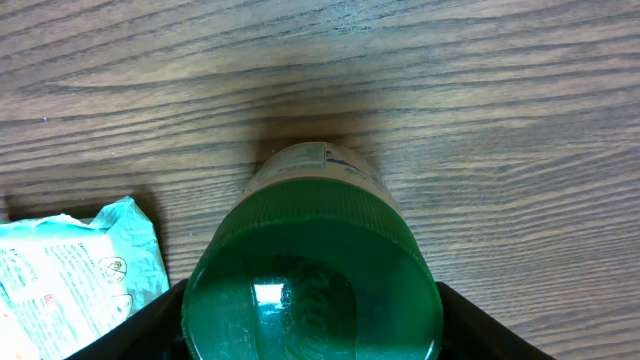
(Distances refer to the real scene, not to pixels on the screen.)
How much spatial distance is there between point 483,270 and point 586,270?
5.4cm

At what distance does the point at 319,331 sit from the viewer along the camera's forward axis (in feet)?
0.244

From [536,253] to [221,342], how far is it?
163 millimetres

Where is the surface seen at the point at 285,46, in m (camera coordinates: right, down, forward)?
(-0.014, -0.057, 0.139)

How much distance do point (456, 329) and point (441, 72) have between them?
108 mm

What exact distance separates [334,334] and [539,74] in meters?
0.140

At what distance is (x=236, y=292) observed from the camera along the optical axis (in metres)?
0.072

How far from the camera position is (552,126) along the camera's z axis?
0.147m

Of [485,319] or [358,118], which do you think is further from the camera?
[358,118]

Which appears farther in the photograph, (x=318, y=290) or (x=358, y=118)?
(x=358, y=118)

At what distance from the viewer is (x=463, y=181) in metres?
0.155

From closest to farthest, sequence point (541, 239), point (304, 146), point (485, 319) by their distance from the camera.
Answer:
point (485, 319) < point (304, 146) < point (541, 239)

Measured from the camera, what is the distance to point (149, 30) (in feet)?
0.454

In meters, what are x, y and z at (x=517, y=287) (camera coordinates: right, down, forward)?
(0.107, 0.058, 0.172)

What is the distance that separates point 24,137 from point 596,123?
0.875ft

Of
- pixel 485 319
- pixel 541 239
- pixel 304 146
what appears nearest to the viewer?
pixel 485 319

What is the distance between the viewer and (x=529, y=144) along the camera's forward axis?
149 millimetres

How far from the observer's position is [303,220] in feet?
0.227

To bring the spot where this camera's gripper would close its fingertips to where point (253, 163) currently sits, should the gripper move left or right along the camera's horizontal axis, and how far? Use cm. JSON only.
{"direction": "left", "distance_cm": 3.0}

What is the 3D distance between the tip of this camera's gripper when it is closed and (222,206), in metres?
0.084

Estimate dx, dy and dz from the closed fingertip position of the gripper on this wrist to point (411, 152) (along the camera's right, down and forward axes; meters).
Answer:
(0.044, -0.047, 0.057)

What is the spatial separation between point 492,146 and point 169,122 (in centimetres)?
15.0

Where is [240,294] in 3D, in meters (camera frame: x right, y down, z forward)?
(-0.017, 0.026, 0.073)

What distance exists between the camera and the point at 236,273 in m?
0.071

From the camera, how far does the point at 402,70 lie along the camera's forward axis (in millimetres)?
141

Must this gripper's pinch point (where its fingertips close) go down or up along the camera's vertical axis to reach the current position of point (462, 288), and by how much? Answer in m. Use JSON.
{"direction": "down", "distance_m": 0.024}

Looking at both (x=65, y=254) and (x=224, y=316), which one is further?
(x=65, y=254)
